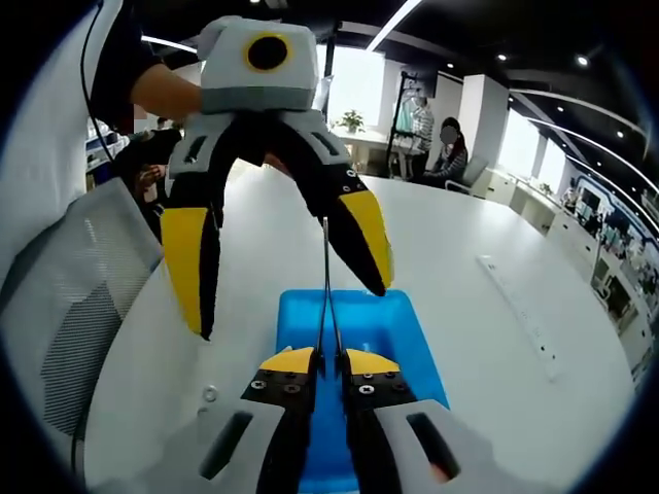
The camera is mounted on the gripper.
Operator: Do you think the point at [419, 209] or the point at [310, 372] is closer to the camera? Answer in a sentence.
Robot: It looks like the point at [310, 372] is nearer.
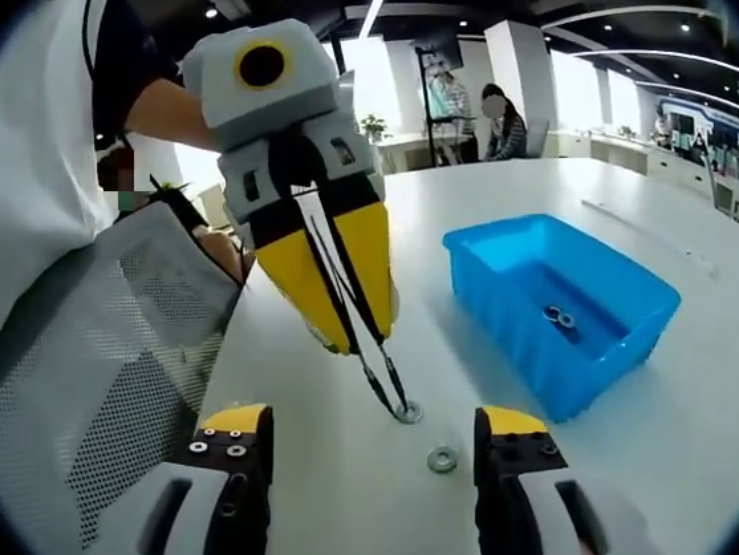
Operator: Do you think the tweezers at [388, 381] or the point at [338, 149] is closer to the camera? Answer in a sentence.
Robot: It looks like the point at [338, 149] is nearer.
